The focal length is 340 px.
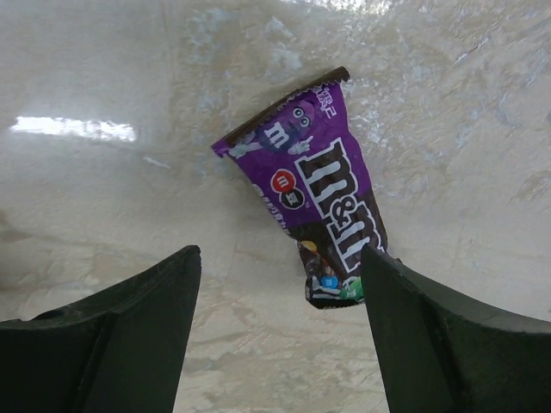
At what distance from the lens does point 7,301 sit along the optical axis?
188 mm

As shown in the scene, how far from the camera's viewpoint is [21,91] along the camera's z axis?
0.450 feet

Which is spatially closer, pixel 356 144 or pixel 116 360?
pixel 116 360

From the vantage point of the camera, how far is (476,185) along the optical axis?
18.2 cm

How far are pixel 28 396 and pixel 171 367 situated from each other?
0.201 feet

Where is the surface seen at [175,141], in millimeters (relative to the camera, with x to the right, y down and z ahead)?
(-49, -32, 154)

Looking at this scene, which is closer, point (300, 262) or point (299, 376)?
point (300, 262)

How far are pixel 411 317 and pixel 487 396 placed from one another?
1.17 inches

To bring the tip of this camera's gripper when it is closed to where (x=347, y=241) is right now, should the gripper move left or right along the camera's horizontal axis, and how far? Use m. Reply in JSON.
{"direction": "right", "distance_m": 0.032}

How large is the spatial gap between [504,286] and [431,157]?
0.389 ft

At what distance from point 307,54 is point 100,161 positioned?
105mm

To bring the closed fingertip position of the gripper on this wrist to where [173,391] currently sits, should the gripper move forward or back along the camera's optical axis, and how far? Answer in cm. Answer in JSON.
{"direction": "back", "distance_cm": 3.6}

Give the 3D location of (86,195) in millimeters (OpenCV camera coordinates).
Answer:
(-95, -8, 162)

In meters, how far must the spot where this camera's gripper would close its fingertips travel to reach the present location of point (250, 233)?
0.04

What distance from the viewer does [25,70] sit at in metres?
0.13

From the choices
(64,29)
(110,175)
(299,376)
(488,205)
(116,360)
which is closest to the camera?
(116,360)

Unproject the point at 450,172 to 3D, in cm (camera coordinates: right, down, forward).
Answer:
(8.8, -2.1, 17.7)

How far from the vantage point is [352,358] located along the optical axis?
24.5cm

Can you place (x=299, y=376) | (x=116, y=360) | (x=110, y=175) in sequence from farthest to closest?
(x=299, y=376) → (x=110, y=175) → (x=116, y=360)

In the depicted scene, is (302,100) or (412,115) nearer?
(302,100)

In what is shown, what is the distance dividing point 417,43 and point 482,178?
82 mm

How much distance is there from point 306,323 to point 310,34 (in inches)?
6.60

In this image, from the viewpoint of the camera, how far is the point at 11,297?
0.614 feet

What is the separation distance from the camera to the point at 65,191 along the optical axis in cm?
16.0

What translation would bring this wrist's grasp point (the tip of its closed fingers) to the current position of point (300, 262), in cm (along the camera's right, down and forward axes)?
(1.2, 1.2, 4.6)

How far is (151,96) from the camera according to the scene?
14.3cm

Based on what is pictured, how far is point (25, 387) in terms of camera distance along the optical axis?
0.05 m
